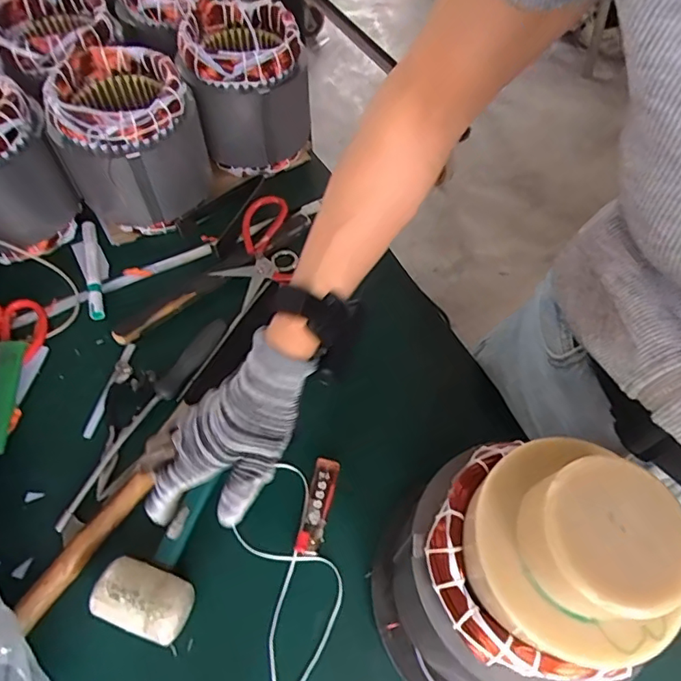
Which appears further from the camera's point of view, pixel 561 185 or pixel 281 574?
pixel 561 185

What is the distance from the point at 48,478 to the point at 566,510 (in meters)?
0.461

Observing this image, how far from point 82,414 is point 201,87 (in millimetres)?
380

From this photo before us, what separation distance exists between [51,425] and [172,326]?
15.5cm

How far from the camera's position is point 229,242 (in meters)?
0.637

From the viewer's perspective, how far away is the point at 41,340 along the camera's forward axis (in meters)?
0.553

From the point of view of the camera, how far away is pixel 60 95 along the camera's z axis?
53.3cm

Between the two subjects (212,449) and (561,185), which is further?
(561,185)

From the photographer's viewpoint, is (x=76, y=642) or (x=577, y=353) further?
(x=76, y=642)

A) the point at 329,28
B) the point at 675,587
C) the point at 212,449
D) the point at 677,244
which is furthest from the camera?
the point at 329,28

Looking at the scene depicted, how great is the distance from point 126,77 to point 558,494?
1.923 feet

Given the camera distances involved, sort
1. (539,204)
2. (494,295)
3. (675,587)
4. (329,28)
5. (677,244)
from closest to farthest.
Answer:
(677,244)
(675,587)
(494,295)
(539,204)
(329,28)

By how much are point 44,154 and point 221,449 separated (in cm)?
37.4

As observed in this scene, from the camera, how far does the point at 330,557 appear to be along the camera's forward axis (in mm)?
462

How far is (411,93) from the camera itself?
1.133ft

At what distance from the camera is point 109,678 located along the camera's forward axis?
410mm

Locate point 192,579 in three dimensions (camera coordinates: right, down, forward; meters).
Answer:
(-0.126, 0.202, 0.435)

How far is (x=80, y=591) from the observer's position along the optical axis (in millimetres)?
430

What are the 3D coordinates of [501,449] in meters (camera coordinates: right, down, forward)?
(0.106, 0.072, 0.339)

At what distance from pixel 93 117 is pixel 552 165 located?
1.634 meters

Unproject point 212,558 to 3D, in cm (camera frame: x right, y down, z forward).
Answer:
(-11.1, 18.9, 44.5)

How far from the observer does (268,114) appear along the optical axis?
0.615 m

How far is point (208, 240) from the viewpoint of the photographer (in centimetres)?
63.0
